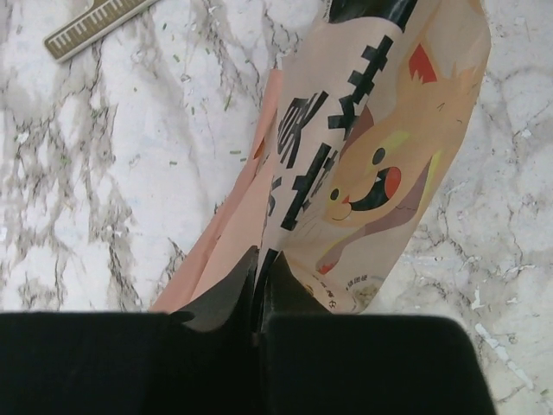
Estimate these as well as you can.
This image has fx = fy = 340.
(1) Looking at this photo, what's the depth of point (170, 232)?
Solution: 0.278 m.
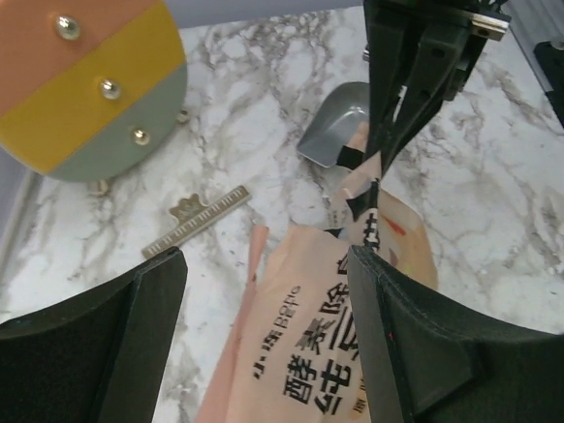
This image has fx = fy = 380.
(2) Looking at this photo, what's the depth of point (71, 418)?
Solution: 0.070 m.
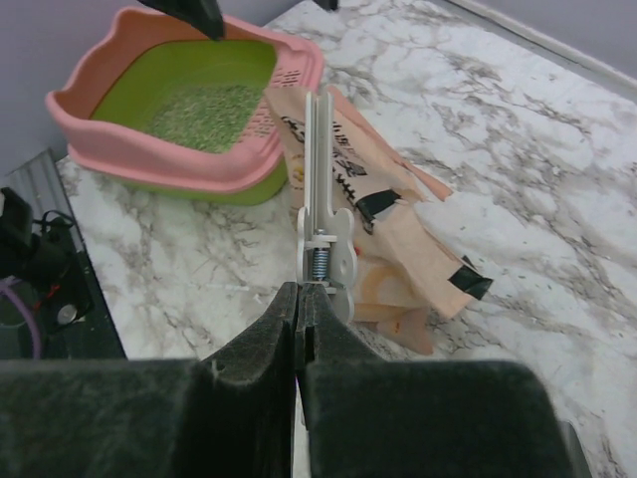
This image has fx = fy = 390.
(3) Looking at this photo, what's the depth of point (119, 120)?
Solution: 0.655 m.
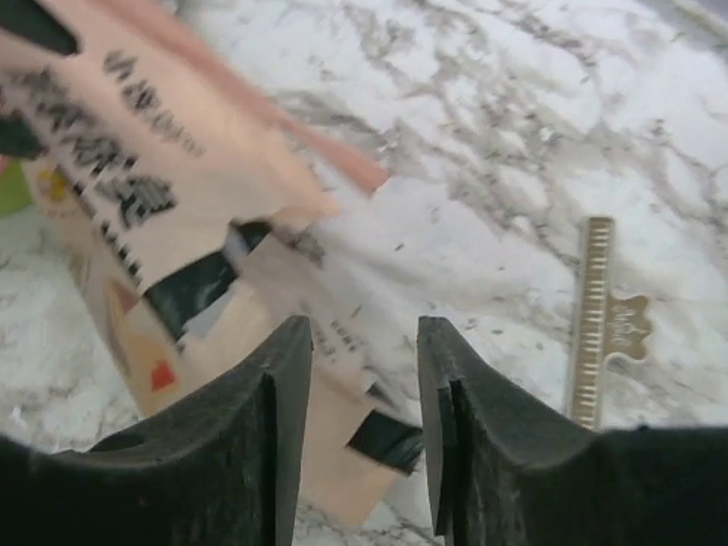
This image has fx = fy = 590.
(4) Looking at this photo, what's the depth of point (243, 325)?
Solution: 0.201 m.
